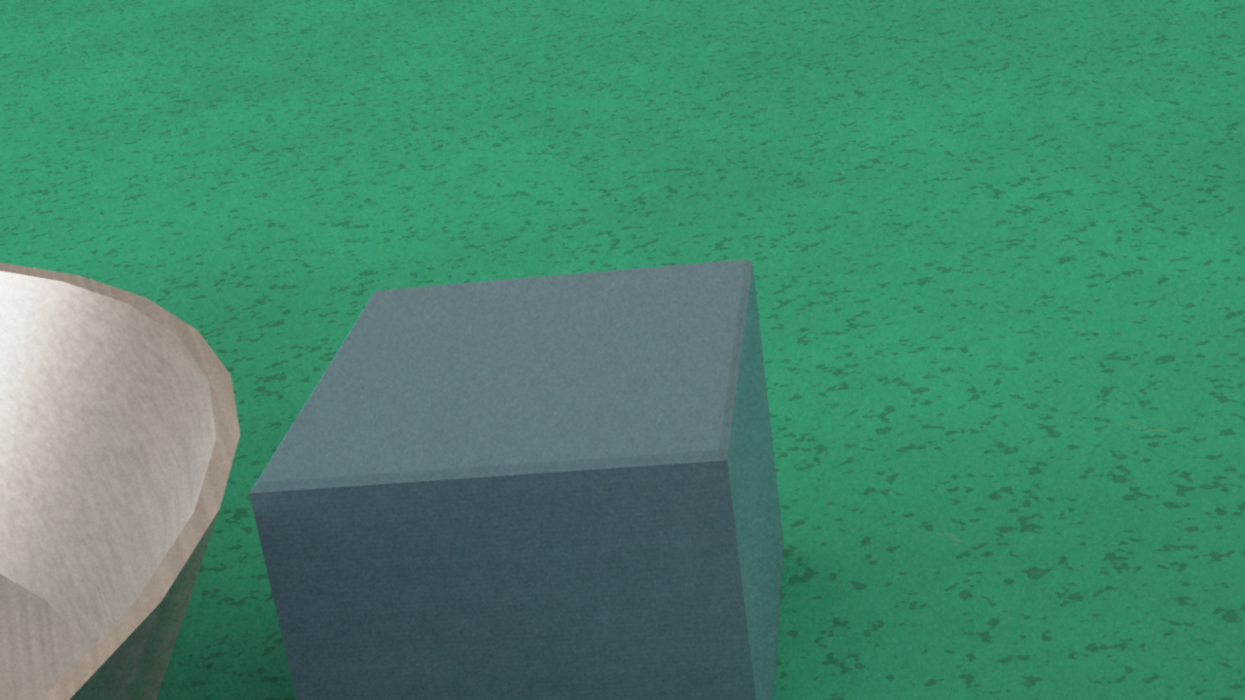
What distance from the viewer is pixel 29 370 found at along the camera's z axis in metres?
0.308

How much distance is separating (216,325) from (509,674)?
0.669 ft

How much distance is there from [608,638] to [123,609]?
8.1 centimetres

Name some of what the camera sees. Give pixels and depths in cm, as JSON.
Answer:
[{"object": "block", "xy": [534, 495], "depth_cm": 21.7}]

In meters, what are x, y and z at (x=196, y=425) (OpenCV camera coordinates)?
(-0.057, 0.010, 0.256)

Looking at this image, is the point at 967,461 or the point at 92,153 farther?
the point at 92,153

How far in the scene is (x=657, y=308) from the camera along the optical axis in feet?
0.841

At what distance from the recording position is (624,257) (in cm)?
41.8

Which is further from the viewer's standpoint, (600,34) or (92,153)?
(600,34)

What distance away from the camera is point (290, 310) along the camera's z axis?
1.360ft

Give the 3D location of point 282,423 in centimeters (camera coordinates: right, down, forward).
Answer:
(-6.4, 1.4, 35.8)

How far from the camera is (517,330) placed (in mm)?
256

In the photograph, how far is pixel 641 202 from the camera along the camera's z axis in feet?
1.484

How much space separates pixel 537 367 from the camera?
0.242 m

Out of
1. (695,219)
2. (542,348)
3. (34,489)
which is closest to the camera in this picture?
(542,348)

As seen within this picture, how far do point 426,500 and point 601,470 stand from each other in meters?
0.021

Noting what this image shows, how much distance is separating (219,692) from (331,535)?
0.060 meters

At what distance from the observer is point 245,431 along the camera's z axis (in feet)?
1.170
